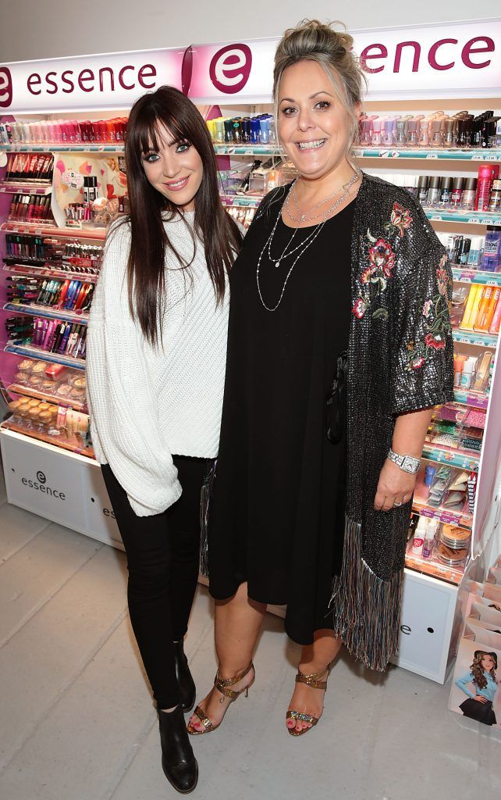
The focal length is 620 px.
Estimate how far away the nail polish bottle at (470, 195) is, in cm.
189.1
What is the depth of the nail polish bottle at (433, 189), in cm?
193.8
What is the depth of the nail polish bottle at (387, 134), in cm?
194.8
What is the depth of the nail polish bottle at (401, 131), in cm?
192.3
